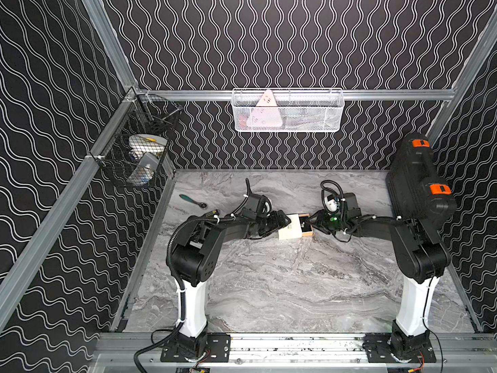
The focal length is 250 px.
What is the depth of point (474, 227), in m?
0.86
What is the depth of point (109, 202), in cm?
80.5
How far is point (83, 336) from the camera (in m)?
0.71
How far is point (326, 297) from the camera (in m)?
0.86
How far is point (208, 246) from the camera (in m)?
0.54
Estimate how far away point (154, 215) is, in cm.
112.2
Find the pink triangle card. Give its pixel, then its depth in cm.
(266, 114), 87.8 cm
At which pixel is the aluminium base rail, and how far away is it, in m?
(114, 350), 0.772 m
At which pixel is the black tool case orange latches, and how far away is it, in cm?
(423, 198), 81.4 cm
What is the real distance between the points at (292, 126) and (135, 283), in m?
0.81
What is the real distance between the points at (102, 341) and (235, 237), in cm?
55.5
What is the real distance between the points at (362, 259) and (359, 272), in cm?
5.4
